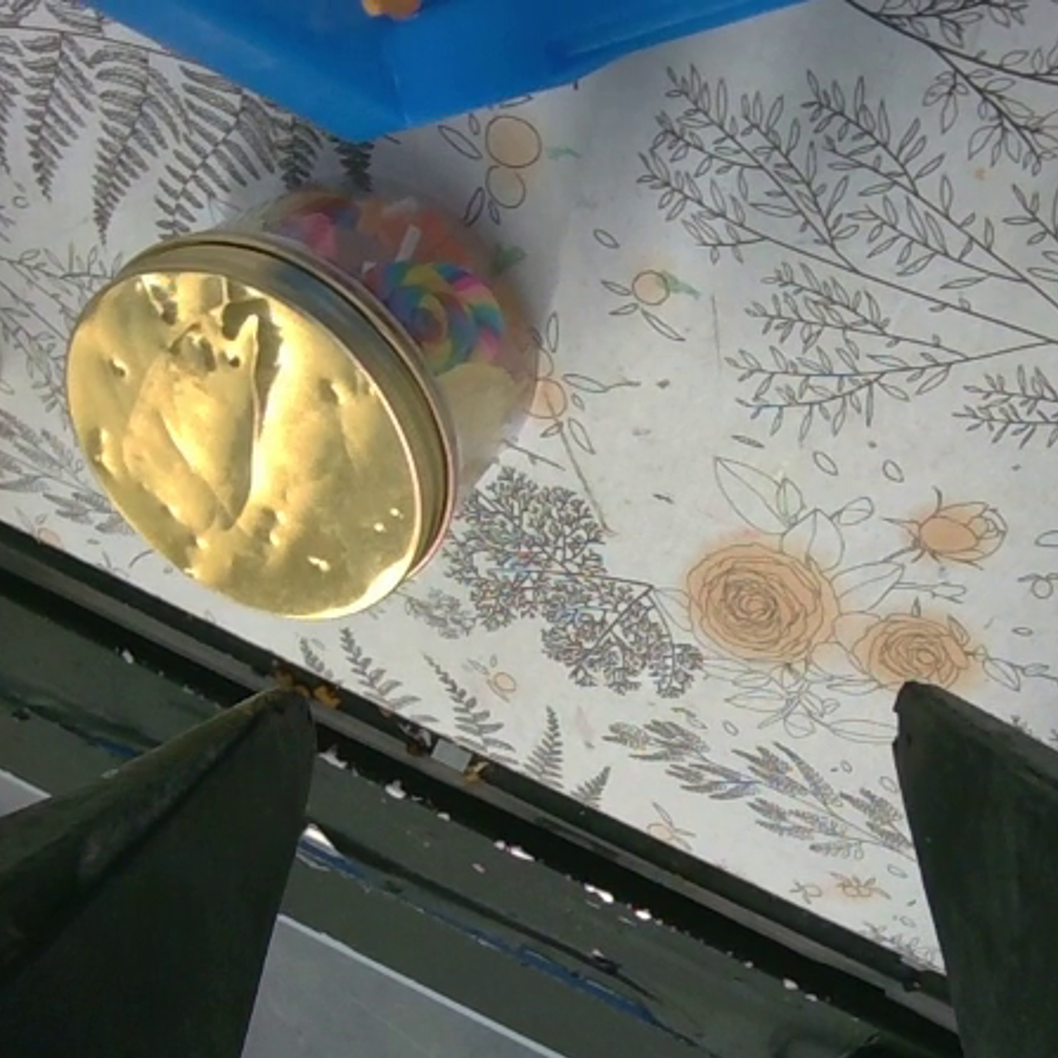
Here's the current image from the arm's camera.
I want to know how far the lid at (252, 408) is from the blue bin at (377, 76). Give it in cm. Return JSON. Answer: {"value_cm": 7.0}
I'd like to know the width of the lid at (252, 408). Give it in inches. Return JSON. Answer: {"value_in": 3.1}
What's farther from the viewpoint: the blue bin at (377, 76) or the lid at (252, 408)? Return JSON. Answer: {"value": "lid"}
